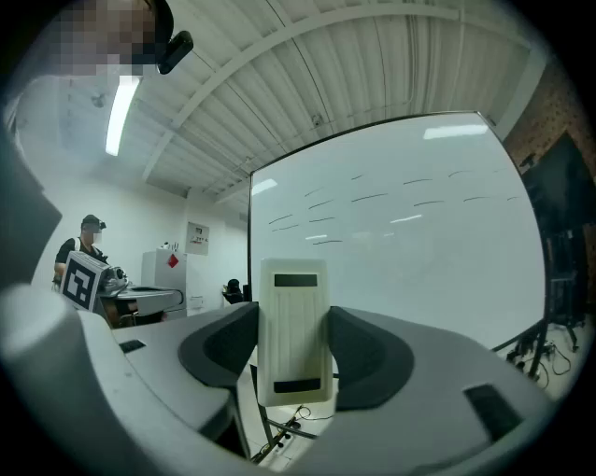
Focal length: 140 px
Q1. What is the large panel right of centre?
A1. A whiteboard

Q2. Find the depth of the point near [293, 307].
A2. That's 9.1 centimeters.

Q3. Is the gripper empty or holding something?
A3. The gripper is holding something between its jaws.

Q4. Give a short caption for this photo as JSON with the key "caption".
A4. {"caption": "Fisheye view of a gripper holding a pale rectangular object in a white-walled room"}

